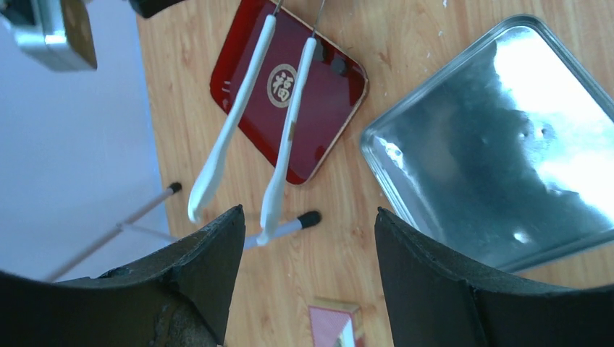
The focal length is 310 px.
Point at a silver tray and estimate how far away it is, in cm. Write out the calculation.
Pixel: (489, 150)
Opposite edges: (437, 72), (578, 251)
Span in the image = √((578 − 437)² + (251 − 72)²) = 228 px
Real span ≈ 18.8 cm
Depth = focal length × real span / span in the image = 310 × 18.8 / 228 = 25.6 cm
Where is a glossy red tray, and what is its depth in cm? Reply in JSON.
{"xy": [335, 92], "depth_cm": 36.3}
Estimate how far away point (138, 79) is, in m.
0.630
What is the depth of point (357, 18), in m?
0.343
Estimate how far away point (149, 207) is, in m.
0.501
